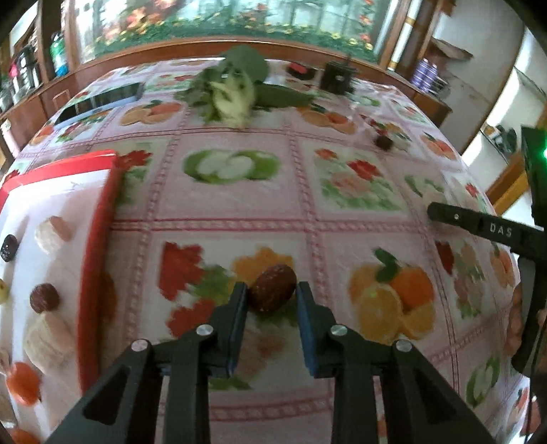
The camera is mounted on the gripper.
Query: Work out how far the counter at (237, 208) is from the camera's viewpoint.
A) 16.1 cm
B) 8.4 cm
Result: A
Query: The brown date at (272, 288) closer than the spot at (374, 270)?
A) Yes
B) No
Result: A
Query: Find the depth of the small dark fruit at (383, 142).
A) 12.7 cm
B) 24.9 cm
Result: B
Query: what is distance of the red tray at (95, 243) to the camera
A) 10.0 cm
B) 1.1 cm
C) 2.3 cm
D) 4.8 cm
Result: A
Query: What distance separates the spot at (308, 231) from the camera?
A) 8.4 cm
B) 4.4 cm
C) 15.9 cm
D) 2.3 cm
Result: C
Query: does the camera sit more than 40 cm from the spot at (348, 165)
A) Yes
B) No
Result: B
